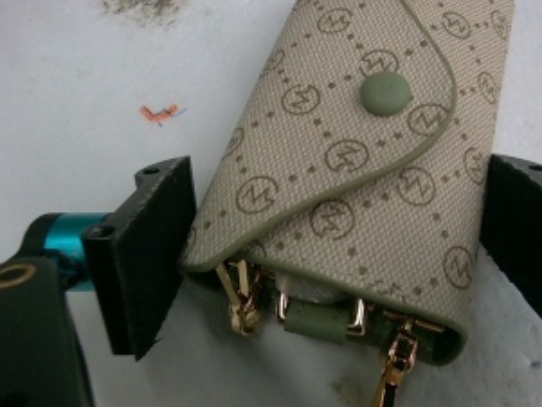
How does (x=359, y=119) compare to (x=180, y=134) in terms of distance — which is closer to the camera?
(x=359, y=119)

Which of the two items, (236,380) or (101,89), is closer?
(236,380)

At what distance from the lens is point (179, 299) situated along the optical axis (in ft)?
0.313

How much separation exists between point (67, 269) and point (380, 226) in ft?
0.181

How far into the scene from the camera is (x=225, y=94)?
12.0cm

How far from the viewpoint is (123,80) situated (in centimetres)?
12.6

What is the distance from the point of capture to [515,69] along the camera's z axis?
11.6cm

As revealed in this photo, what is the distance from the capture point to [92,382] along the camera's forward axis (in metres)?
0.090

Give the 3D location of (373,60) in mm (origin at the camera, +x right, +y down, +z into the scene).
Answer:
(22, -31, 82)

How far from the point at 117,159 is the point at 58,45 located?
5.2 centimetres

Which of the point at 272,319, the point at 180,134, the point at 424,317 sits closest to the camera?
the point at 424,317

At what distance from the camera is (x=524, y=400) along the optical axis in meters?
0.080

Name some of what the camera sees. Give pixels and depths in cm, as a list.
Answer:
- key pouch [359,166]: 7.3 cm

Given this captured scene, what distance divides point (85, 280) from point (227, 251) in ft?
0.081

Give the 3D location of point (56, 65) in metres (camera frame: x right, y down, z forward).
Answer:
(-0.068, -0.044, 0.130)

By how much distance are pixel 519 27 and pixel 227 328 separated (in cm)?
13.2

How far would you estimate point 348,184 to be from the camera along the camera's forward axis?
7.2cm

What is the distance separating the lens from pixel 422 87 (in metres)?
0.078
